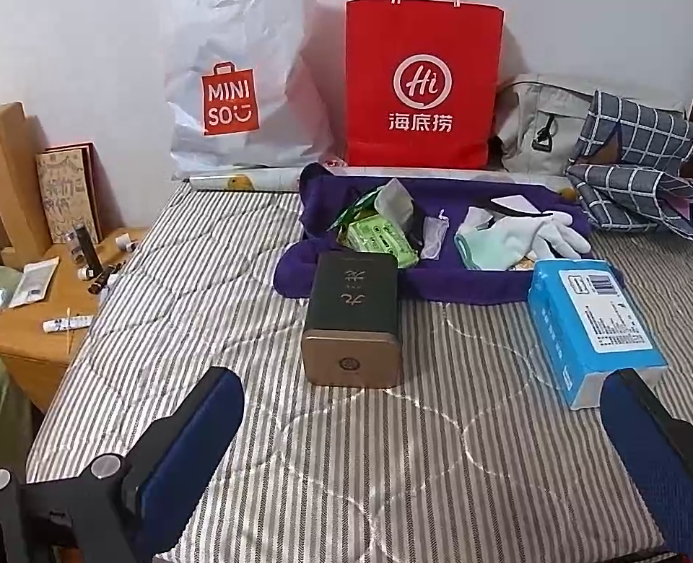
> depth of the surface at (126, 23)
I need it in mm.
645 millimetres
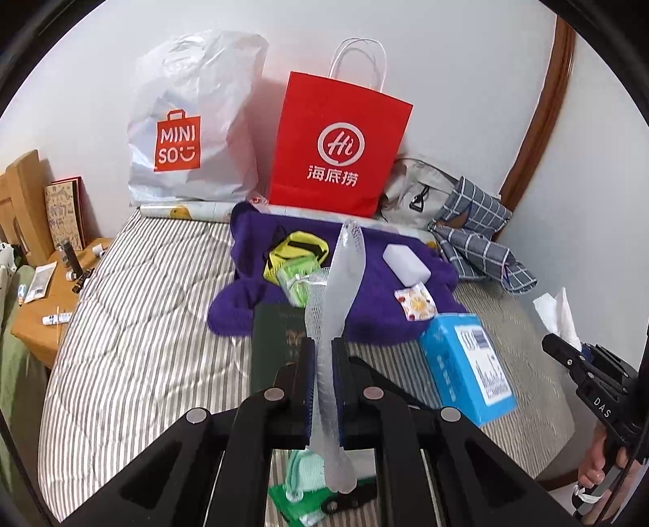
> depth of the surface at (426, 405)
I need it in mm.
252 millimetres
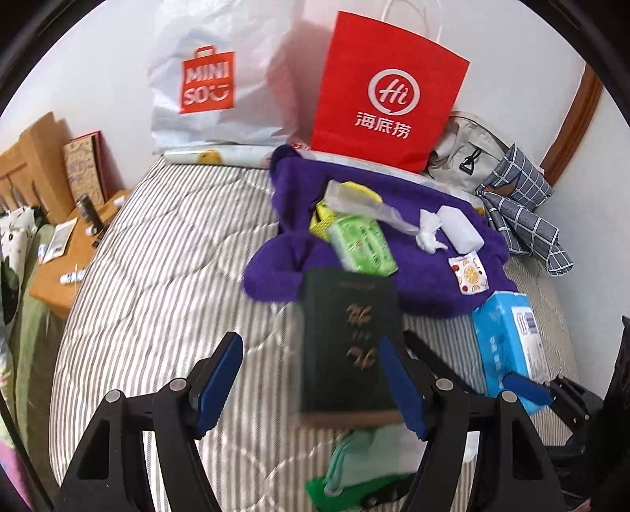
> depth of the surface at (173, 214)
I need it in mm.
275 millimetres
